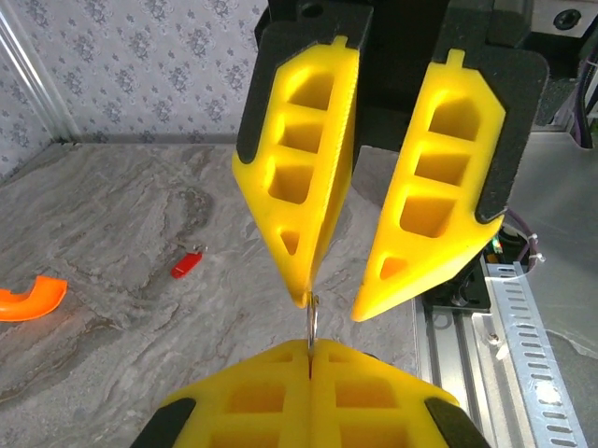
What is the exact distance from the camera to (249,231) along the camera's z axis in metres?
0.514

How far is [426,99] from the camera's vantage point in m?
0.086

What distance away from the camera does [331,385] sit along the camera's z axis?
69mm

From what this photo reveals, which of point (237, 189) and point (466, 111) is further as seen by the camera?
point (237, 189)

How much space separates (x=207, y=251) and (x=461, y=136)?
0.439 metres

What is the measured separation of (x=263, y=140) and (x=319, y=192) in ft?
0.065

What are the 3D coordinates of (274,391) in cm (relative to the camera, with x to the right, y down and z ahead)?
(-0.6, 3.3, 7.1)

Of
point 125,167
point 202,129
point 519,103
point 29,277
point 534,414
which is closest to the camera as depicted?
point 519,103

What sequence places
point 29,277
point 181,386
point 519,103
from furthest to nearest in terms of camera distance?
point 29,277, point 181,386, point 519,103

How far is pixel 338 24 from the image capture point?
96 mm

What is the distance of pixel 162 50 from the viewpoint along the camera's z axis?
0.676m

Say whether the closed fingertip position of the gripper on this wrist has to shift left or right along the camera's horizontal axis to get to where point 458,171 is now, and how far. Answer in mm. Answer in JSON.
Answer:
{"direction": "right", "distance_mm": 36}

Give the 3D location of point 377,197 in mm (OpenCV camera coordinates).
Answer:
(110, -41, 548)

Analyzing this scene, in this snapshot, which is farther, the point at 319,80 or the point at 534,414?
the point at 534,414

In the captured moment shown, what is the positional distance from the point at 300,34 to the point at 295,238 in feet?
0.177

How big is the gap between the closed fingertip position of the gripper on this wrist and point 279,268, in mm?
25

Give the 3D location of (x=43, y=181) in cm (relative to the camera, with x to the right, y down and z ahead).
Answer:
(-47.0, -7.8, 65.5)

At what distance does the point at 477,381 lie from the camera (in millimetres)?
340

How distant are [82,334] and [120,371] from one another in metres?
0.075

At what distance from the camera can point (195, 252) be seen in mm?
490

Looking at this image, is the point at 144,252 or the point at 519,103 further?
the point at 144,252

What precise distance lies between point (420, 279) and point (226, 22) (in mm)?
671

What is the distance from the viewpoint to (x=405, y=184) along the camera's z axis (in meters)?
0.085

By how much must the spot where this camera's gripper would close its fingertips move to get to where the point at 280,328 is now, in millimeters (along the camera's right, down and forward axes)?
(-26, 77, 305)

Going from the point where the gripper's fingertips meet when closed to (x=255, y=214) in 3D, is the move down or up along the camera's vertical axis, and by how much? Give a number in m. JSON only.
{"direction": "up", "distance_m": 0.038}

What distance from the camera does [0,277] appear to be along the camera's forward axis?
1.593 ft

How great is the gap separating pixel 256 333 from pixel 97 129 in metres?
0.678
